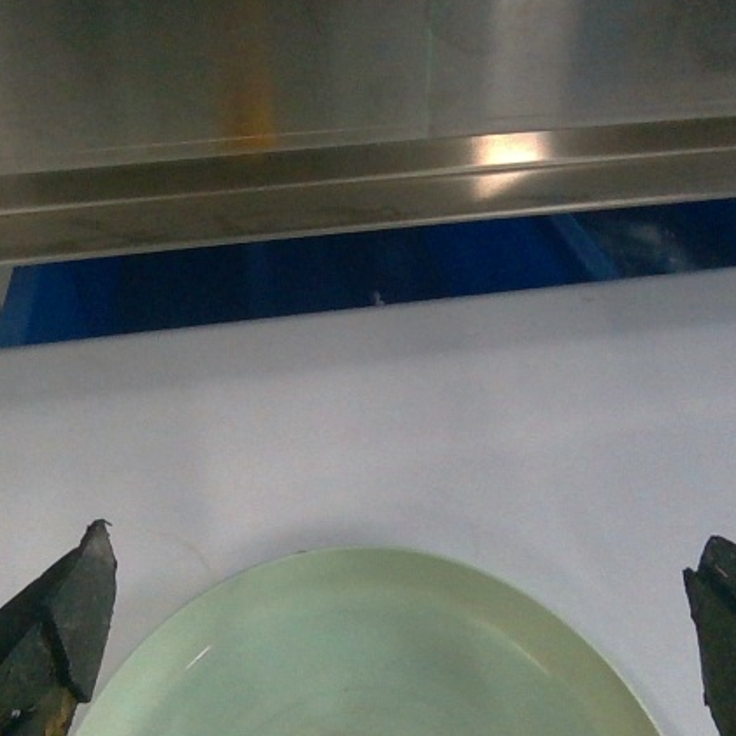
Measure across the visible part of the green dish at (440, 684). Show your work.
Real size ≈ 15.1 cm
Edges: (107, 684), (623, 684)
Size in pixels = 623 - 107 = 516 px
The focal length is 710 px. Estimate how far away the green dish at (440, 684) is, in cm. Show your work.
Depth = focal length * real size / size in pixels = 710 * 15.1 / 516 = 20.8 cm
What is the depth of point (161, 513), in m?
0.252
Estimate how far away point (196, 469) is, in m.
0.261
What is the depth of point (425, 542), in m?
0.249
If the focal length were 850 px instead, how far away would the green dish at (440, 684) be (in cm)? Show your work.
Depth = focal length * real size / size in pixels = 850 * 15.1 / 516 = 24.9 cm
